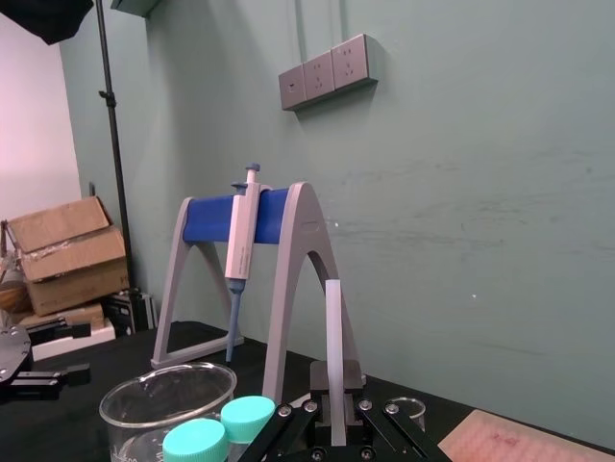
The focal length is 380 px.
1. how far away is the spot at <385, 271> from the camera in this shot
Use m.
~0.814 m.
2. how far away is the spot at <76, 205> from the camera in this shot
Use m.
~1.685 m.
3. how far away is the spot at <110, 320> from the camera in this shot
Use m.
~1.756 m.
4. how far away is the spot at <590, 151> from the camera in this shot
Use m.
~0.541 m.
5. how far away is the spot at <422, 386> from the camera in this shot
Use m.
~0.786 m.
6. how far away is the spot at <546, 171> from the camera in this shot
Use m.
~0.583 m.
